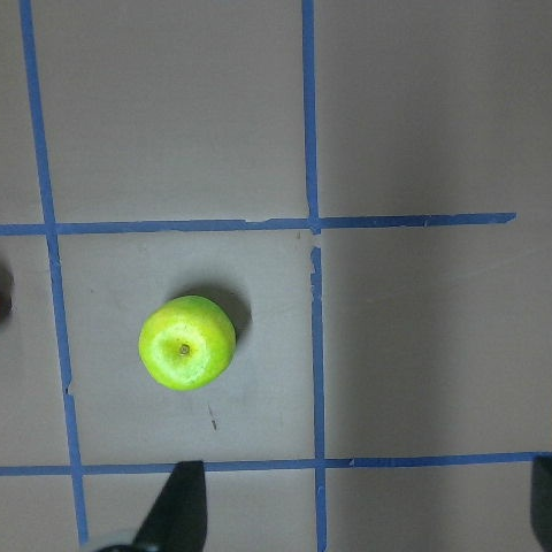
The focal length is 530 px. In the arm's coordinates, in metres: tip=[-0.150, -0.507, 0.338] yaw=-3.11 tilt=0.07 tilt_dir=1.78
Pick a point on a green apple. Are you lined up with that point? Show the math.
Green apple: pixel (185, 343)
Spot straight below the gripper: (333, 278)
Gap right in the picture ~ -0.126 m
Gap up in the picture ~ -0.046 m
Picture right, in the arm's axes = (cos(yaw), sin(yaw)) = (cos(-3.11), sin(-3.11)) = (-1.000, -0.032)
Picture up, in the arm's axes = (-sin(yaw), cos(yaw)) = (0.032, -1.000)
Move = gap right * picture right + gap up * picture up = -0.126 * (-1.000, -0.032) + (-0.046) * (0.032, -1.000) = (0.125, 0.050) m
Goal = tip + move = (-0.150, -0.507) + (0.125, 0.050) = (-0.025, -0.457) m
Distance to move = sqrt(0.125**2 + 0.050**2) = 0.135 m
Lined up (within 0.02 m)? 0.135 >= 0.02, so no
